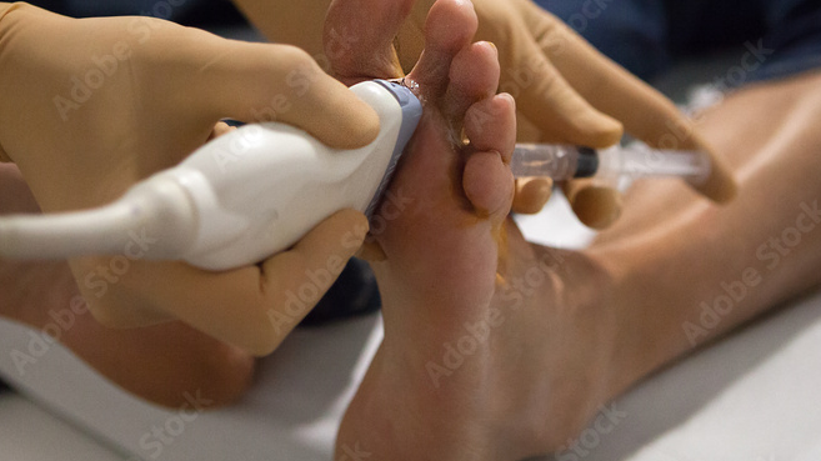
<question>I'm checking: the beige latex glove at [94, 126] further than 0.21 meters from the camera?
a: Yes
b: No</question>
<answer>a: Yes</answer>
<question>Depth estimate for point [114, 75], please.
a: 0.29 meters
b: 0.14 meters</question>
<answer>a: 0.29 meters</answer>
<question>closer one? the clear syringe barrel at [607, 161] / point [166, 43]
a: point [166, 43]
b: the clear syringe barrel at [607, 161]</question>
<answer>a: point [166, 43]</answer>
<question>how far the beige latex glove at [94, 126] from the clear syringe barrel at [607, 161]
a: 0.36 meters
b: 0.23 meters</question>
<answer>b: 0.23 meters</answer>
